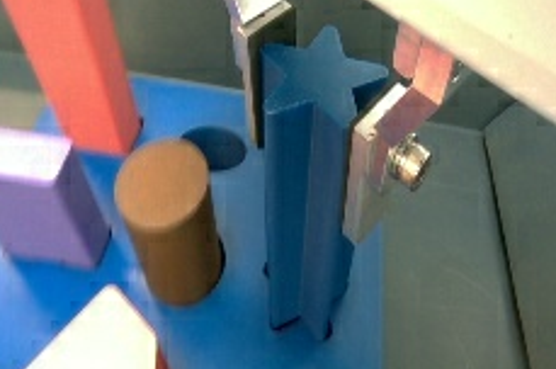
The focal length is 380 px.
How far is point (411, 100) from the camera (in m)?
0.102
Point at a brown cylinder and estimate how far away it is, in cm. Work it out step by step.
Position in the image: (163, 200)
Opposite edges: (130, 229), (212, 216)
Size in pixels = √((212 − 130)² + (229 − 216)²) = 83 px
Physical size ≈ 3.4 cm
Depth = focal length × physical size / size in pixels = 380 × 3.4 / 83 = 15.6 cm
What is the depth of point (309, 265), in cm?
15.9
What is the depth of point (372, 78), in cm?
12.4
